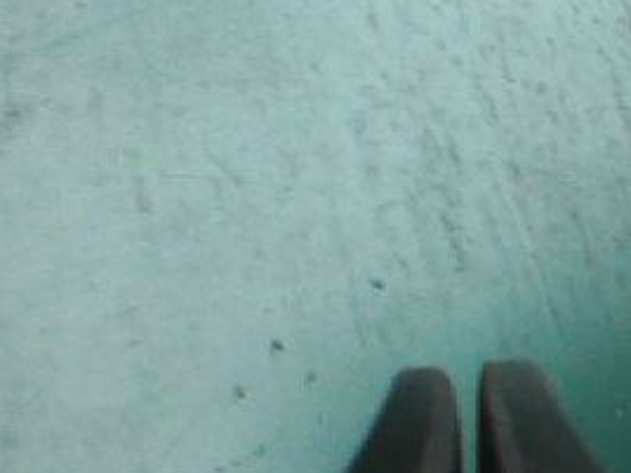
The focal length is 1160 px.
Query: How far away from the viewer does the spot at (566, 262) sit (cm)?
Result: around 30.9 cm
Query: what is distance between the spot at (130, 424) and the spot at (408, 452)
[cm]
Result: around 17.2 cm
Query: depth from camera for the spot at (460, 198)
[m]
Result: around 0.306 m
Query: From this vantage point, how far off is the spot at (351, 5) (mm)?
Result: around 317 mm
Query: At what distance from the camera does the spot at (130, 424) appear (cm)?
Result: around 26.1 cm
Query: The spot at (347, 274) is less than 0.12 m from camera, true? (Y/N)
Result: N
